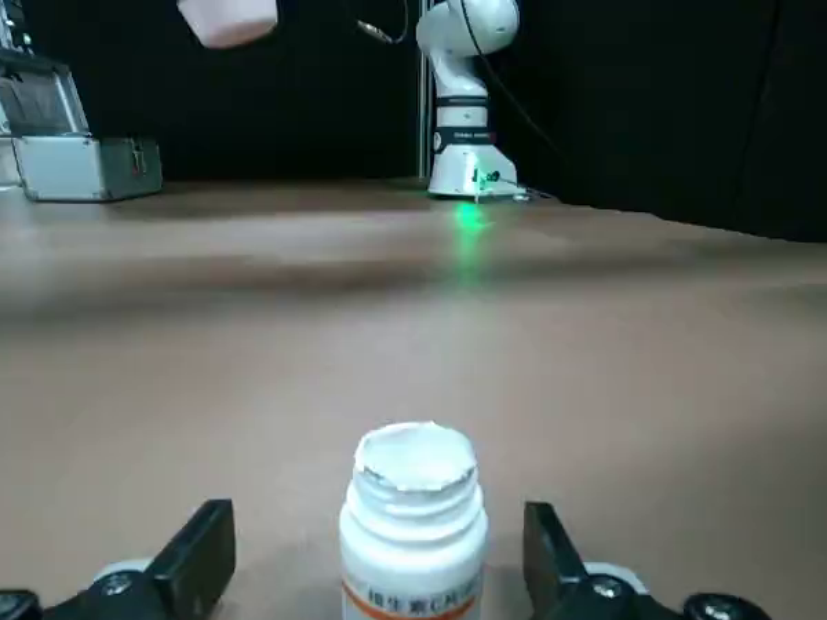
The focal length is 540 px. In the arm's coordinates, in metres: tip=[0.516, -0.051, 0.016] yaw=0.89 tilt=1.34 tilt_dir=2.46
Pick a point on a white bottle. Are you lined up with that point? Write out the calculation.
White bottle: at (414, 551)
Going straight down, the gripper lands at: (383, 560)
Gap right in the picture ≈ 0.010 m
Gap up in the picture ≈ -0.041 m
Picture right, in the arm's axes = (cos(yaw), sin(yaw)) = (cos(0.89), sin(0.89)) = (0.629, 0.777)
Picture up, in the arm's axes = (-sin(yaw), cos(yaw)) = (-0.777, 0.629)
Move = gap right · picture right + gap up · picture up = 0.010 · (0.629, 0.777) + (-0.041) · (-0.777, 0.629) = (0.038, -0.018) m
Target = tip + move = (0.516, -0.051) + (0.038, -0.018) = (0.554, -0.069) m
Distance to move = √(0.038² + (-0.018)²) = 0.042 m
Lined up (within 0.02 m)? 0.042 ≥ 0.02, so no
